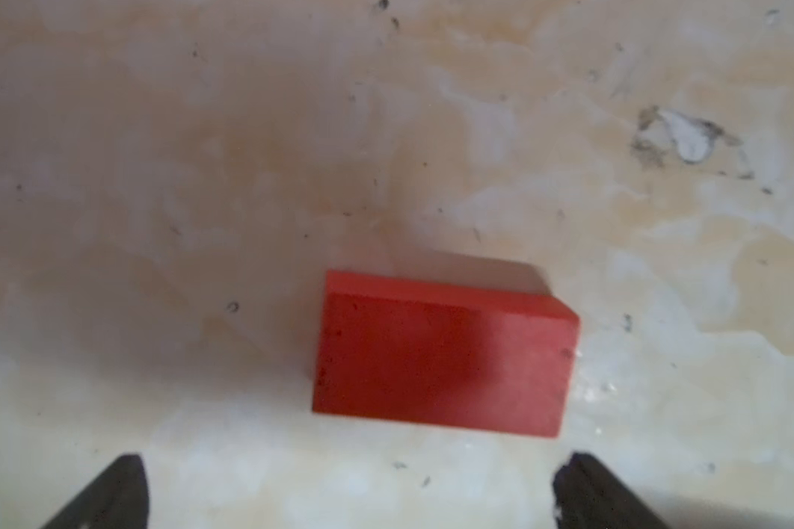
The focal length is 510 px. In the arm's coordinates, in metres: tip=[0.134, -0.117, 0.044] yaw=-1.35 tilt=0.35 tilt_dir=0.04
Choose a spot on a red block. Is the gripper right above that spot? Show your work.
Red block: at (435, 355)
Going straight down, the gripper lands at: (345, 415)
Gap right in the image ~ 0.020 m
Gap up in the image ~ 0.013 m
Image right, in the arm's axes = (cos(yaw), sin(yaw)) = (cos(-1.35), sin(-1.35)) = (0.219, -0.976)
Image up, in the arm's axes = (-sin(yaw), cos(yaw)) = (0.976, 0.219)
Move = gap right * image right + gap up * image up = 0.020 * (0.219, -0.976) + 0.013 * (0.976, 0.219) = (0.017, -0.017) m
Target = tip + move = (0.134, -0.117) + (0.017, -0.017) = (0.151, -0.134) m
Distance to move = sqrt(0.017**2 + (-0.017)**2) = 0.024 m
Lined up (within 0.02 m)? 0.024 >= 0.02, so no
